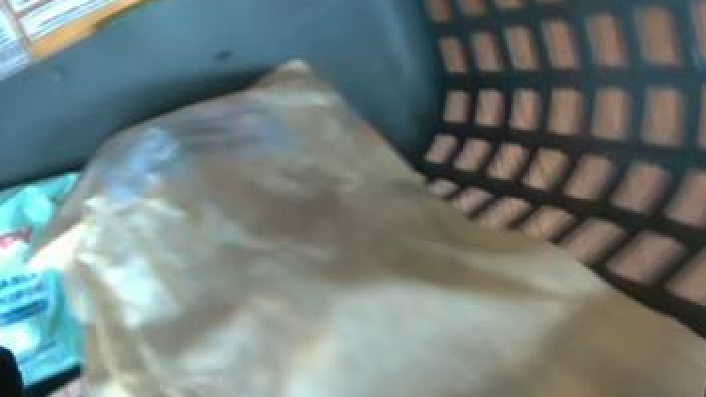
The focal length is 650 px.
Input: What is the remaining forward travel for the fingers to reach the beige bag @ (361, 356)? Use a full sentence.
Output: Counting only the direction the gripper points, the beige bag @ (361, 356) is ahead of the jaw tips by 6.9 cm.
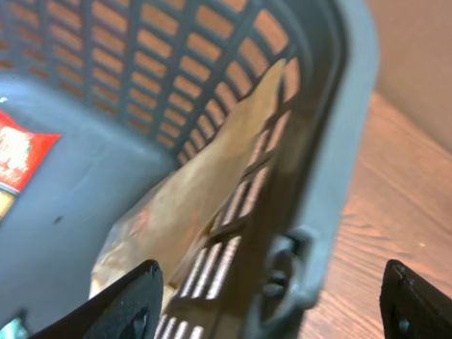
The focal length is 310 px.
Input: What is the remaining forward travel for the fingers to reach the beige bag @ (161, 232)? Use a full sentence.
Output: Counting only the direction the gripper points, the beige bag @ (161, 232) is ahead of the jaw tips by 6.6 cm.
